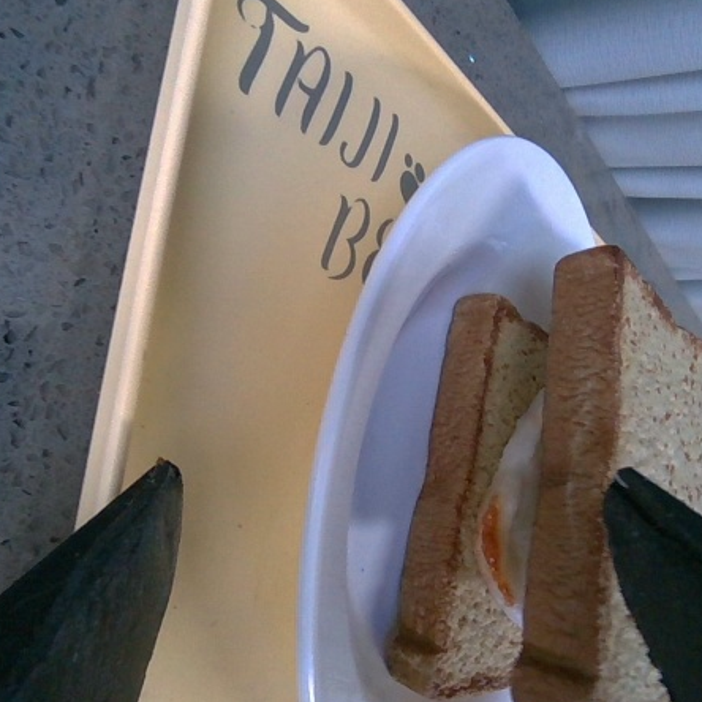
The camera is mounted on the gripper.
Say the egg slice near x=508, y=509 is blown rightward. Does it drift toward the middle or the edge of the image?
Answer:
the edge
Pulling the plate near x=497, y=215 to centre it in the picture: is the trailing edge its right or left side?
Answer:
right
